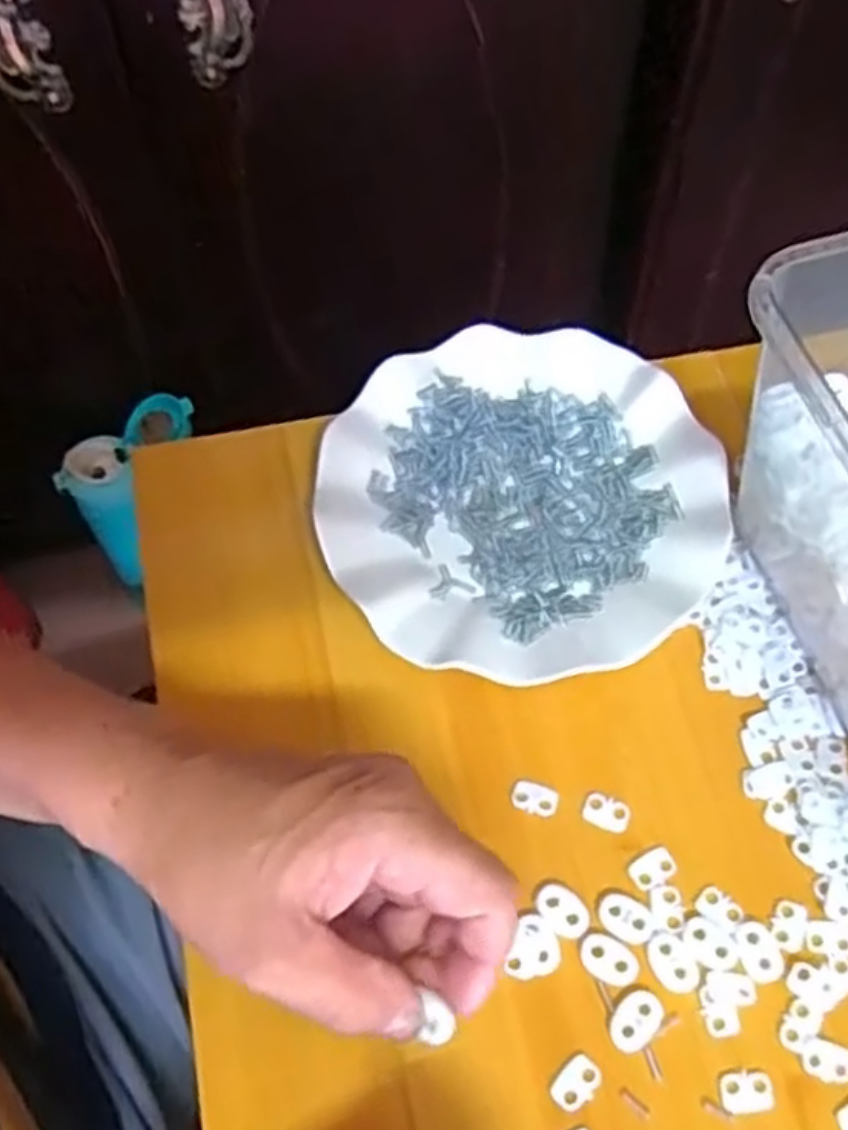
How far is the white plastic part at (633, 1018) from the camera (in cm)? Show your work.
Endpoints: (638, 989), (637, 1053)
Real span: about 2.4 cm
Apparent span = sqrt((638 - 637)^2 + (1053 - 989)^2) = 64 px
Focal length: about 1010 px
Distance = focal length * real span / apparent span = 1010 * 2.4 / 64 = 37.9 cm
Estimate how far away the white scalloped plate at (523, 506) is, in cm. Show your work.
Endpoints: (312, 506), (731, 506)
Real span: about 19.4 cm
Apparent span = 731 - 312 = 419 px
Distance = focal length * real span / apparent span = 1010 * 19.4 / 419 = 46.8 cm
